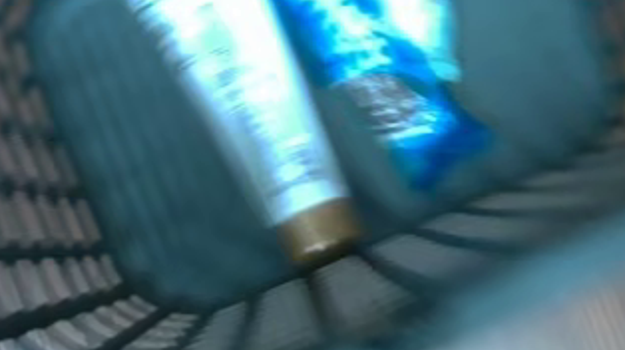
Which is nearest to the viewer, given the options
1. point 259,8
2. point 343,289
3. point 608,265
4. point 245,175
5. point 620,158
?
point 608,265

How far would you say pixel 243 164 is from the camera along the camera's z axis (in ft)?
1.32

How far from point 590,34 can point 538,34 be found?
0.124 ft

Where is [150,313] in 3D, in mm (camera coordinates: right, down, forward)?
(-91, 81, 391)

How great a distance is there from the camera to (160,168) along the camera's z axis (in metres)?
0.44

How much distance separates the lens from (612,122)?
0.43 meters

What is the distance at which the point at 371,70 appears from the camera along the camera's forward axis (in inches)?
16.09

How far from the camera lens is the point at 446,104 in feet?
1.34

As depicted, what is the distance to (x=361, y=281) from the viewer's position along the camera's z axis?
0.963 ft

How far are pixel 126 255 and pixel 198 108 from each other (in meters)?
0.10

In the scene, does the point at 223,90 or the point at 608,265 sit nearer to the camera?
the point at 608,265

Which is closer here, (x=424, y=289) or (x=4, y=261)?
(x=424, y=289)

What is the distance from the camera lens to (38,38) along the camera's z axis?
0.44 m

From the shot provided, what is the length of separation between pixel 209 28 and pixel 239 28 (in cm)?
1.8

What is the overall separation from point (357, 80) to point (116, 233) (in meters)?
0.18

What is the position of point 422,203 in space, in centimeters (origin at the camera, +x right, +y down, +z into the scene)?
(7.5, 1.9, 43.3)

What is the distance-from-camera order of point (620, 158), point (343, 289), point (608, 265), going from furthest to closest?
point (620, 158) > point (343, 289) > point (608, 265)

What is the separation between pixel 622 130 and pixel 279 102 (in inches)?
9.04

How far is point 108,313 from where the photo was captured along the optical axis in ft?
1.18

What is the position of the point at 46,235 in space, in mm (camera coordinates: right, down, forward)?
(-130, 32, 352)

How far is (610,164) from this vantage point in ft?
1.12

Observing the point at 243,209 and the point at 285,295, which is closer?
the point at 285,295

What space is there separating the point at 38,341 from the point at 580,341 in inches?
14.03
